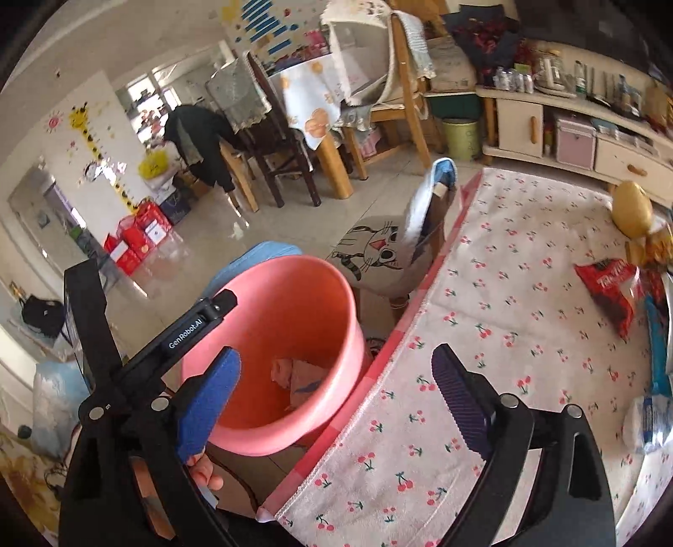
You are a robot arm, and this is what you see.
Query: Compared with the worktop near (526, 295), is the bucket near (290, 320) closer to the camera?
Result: no
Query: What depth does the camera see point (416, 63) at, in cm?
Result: around 81.9 cm
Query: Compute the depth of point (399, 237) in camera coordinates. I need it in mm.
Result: around 379 mm
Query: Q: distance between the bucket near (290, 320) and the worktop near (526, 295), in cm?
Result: around 30.5 cm
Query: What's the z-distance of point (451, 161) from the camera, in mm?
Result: around 439 mm
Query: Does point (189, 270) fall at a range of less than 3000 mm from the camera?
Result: yes
